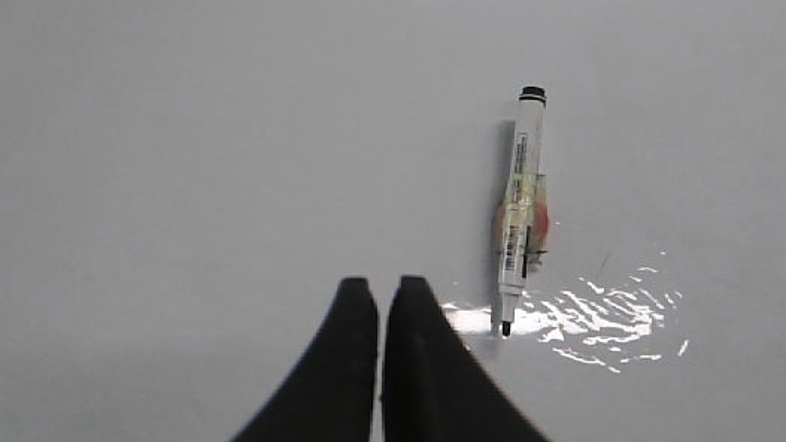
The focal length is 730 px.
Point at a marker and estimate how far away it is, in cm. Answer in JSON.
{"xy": [521, 205], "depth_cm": 40.1}
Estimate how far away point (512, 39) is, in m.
0.460
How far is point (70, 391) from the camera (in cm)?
39.1
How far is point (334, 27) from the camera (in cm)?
45.8
